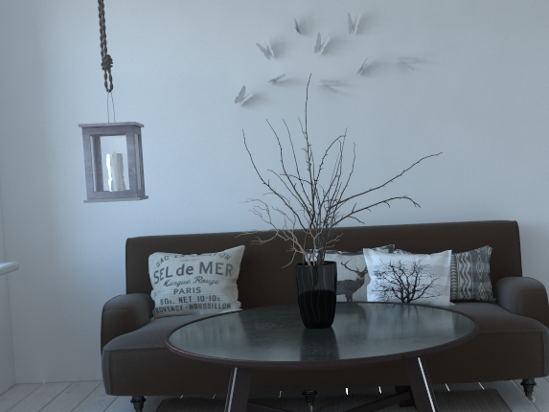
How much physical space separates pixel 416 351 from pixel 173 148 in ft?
7.61

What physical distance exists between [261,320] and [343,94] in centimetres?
157

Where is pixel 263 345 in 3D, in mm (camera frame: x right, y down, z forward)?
(-44, 534, 3239)

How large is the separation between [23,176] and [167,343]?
6.47 ft

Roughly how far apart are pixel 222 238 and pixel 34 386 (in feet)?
4.60

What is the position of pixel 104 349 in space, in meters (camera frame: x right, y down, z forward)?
(-0.80, 0.68, 4.02)

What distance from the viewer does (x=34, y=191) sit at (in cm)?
491

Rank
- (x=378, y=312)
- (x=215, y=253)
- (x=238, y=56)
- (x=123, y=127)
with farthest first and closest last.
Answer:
(x=238, y=56) > (x=215, y=253) > (x=378, y=312) > (x=123, y=127)

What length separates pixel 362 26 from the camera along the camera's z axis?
476cm

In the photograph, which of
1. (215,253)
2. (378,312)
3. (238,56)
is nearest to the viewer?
(378,312)

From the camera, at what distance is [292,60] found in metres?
4.79

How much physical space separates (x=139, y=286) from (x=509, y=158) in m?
2.17

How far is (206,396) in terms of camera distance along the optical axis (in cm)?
444

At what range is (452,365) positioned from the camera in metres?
3.82

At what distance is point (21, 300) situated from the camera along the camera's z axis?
16.2ft

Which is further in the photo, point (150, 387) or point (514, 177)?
point (514, 177)

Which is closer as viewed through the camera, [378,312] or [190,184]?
[378,312]

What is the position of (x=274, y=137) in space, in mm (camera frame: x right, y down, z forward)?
(2, -384, 4817)

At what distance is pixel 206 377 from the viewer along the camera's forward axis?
153 inches

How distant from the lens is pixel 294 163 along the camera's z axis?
15.8 feet

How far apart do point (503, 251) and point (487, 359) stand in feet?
2.83

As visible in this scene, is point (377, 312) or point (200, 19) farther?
point (200, 19)

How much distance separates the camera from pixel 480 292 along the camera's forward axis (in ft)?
14.2
